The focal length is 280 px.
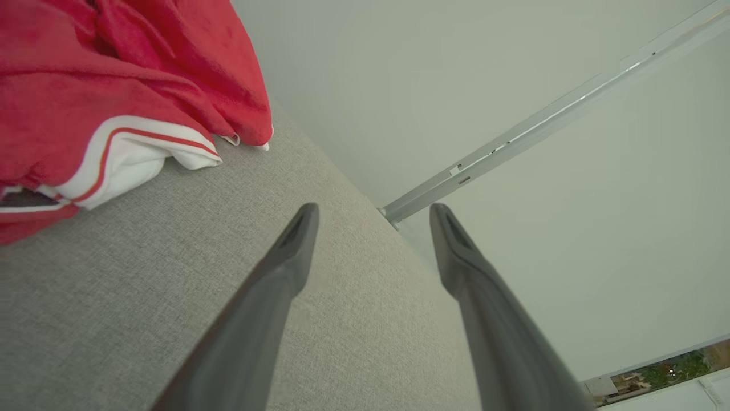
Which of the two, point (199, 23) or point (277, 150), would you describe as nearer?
point (199, 23)

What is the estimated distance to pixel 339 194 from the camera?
0.39m

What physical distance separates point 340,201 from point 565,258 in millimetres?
868

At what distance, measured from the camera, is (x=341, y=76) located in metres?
0.66

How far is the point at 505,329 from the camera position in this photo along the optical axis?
0.06 m

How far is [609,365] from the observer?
1.13 m

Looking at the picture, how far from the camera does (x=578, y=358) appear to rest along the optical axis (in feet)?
3.68

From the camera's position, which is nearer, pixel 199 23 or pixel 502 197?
pixel 199 23

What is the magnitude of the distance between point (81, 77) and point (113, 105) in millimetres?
20

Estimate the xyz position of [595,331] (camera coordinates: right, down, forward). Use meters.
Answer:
(0.887, 0.514, 1.036)

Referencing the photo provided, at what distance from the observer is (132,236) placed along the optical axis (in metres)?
0.16

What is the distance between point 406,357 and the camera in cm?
30.9

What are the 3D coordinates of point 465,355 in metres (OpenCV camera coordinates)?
(0.159, 0.251, 0.438)

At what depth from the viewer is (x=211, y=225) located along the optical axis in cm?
20.5

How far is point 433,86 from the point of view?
65.1 cm

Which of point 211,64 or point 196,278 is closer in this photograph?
point 196,278

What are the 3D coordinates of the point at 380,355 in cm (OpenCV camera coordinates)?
(1.6, 15.8, 27.7)

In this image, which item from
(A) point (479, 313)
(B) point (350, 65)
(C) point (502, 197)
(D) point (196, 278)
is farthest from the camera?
(C) point (502, 197)

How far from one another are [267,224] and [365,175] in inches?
21.99

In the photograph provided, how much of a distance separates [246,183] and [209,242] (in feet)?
0.24

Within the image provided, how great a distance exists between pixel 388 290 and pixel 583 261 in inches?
34.02

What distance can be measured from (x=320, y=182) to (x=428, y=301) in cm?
25.1

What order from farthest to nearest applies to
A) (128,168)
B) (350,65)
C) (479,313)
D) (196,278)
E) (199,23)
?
(350,65), (199,23), (196,278), (128,168), (479,313)
